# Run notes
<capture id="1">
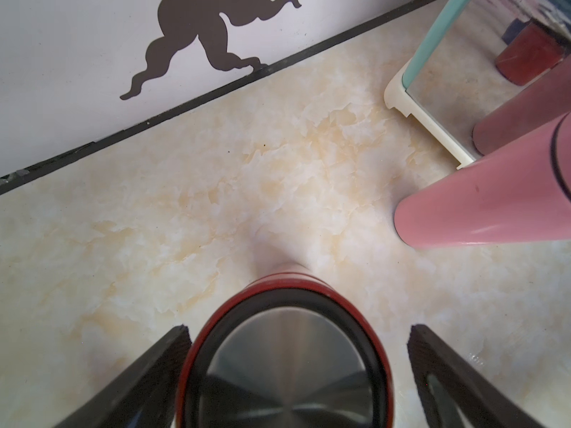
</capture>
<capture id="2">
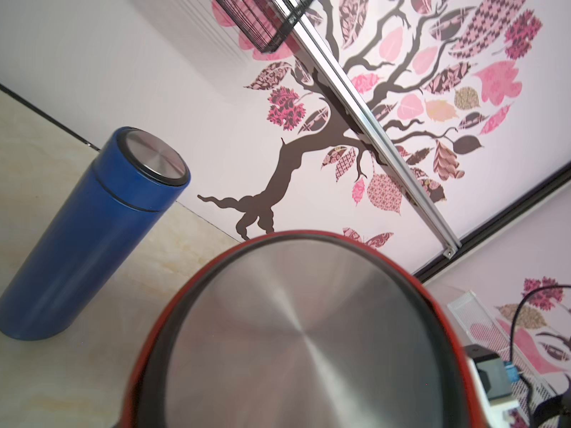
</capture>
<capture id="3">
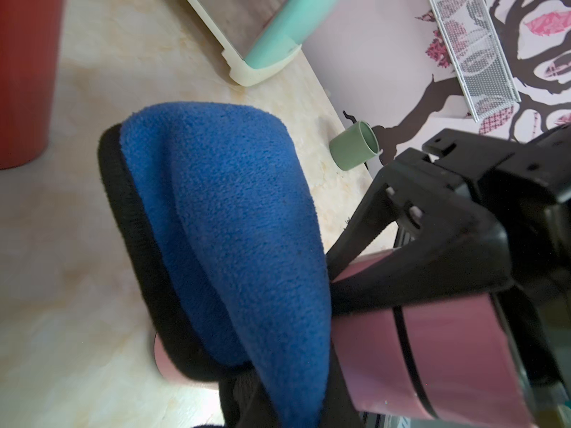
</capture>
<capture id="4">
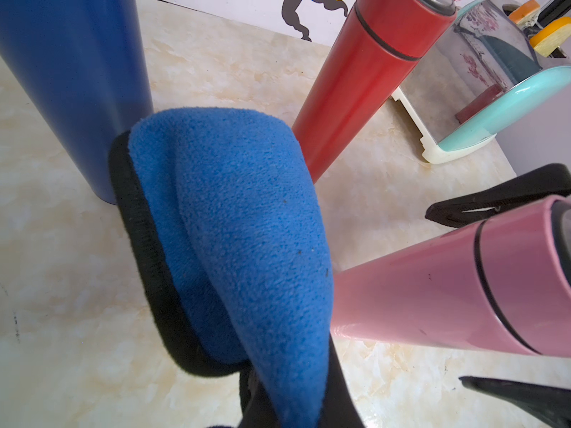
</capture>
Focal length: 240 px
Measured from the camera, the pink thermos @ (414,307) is 143 mm away.
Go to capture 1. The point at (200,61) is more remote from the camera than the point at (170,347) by 219 mm.
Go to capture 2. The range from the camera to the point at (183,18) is 405 mm.
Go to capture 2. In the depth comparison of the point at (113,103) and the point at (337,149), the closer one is the point at (113,103).
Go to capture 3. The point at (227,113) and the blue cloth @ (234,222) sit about 38 mm from each other.
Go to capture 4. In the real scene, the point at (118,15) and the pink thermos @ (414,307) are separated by 210 mm, point to point.
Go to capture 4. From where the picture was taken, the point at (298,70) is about 414 mm away.
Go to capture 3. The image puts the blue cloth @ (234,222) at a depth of 76 mm.
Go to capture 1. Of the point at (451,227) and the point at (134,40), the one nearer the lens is the point at (451,227).
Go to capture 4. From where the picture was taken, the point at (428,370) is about 294 mm away.
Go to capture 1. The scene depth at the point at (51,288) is 287 mm.
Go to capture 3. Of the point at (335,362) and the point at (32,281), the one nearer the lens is the point at (335,362).
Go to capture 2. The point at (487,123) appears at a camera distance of 571 mm.
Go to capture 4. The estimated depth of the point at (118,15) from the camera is 111 mm.
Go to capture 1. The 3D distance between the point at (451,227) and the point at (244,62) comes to 317 mm.
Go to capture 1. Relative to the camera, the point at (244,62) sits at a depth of 330 mm.
